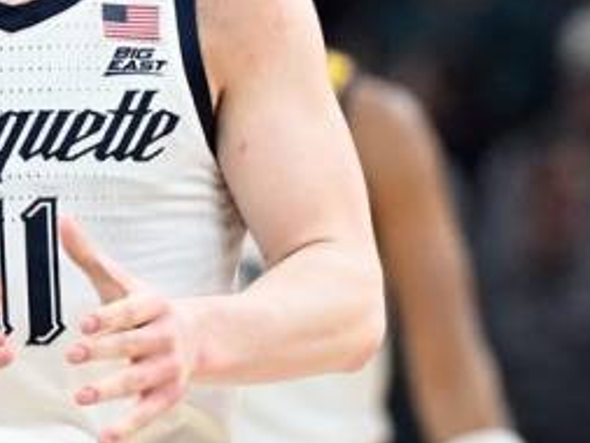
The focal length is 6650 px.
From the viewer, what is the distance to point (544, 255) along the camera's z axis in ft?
87.0

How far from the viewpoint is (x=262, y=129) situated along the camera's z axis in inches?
381

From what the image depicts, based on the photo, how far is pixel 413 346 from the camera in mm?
15989

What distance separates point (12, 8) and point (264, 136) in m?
0.44

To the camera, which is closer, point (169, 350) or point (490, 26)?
point (169, 350)

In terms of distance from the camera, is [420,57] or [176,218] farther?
[420,57]

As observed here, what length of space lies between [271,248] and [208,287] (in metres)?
0.24

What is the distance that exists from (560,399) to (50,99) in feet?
54.2

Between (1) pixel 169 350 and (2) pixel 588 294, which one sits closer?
(1) pixel 169 350

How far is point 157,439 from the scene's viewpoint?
9.75m

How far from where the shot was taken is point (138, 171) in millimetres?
9686

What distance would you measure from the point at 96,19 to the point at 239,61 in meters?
0.22

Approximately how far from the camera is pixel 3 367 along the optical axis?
903cm

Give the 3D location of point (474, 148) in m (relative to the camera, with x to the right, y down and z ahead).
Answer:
(0.74, -0.30, 27.65)

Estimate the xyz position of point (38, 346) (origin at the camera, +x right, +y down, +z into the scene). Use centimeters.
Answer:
(-37, 18, 962)

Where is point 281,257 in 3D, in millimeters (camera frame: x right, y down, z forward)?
(-20, 52, 9578)

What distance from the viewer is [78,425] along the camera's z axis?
9.67m

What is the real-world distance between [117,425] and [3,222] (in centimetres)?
89

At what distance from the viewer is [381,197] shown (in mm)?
15597

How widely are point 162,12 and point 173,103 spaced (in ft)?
0.53

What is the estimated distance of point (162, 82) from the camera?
382 inches
